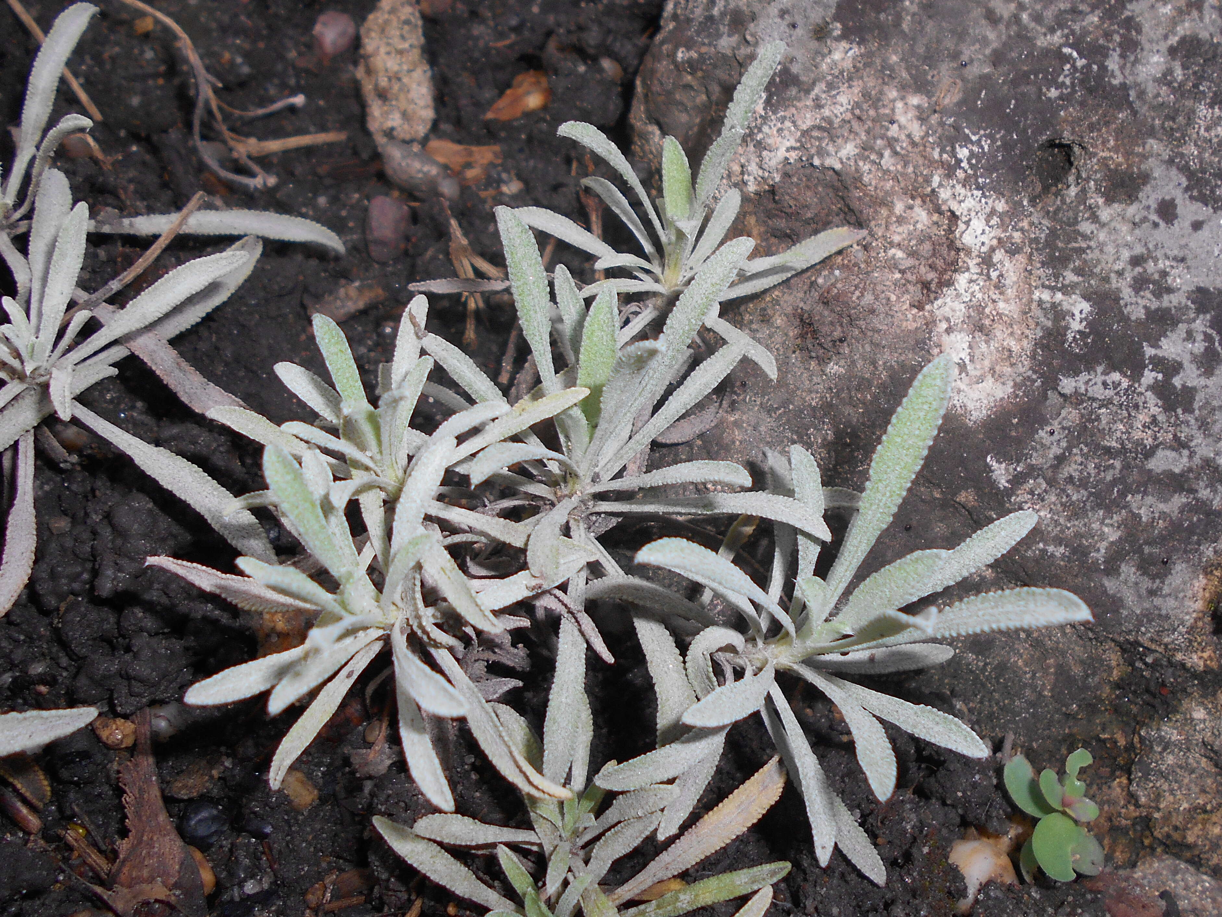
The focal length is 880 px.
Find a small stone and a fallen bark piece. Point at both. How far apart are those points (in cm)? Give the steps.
Small stone: at (417, 170), depth ≈ 15.4 cm
Fallen bark piece: at (464, 159), depth ≈ 16.0 cm
Gap across the image ≈ 0.8 cm
Depth gap = 16.0 - 15.4 = 0.6 cm
Straight-line distance = sqrt(gap across the image^2 + depth gap^2) = sqrt(0.8^2 + 0.6^2) = 1.0 cm
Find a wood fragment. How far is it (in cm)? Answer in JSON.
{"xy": [286, 142], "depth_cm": 15.7}
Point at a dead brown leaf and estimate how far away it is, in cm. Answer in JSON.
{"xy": [711, 830], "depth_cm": 10.7}
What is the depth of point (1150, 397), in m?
0.115
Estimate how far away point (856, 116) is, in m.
0.125
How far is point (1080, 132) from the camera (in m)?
0.121
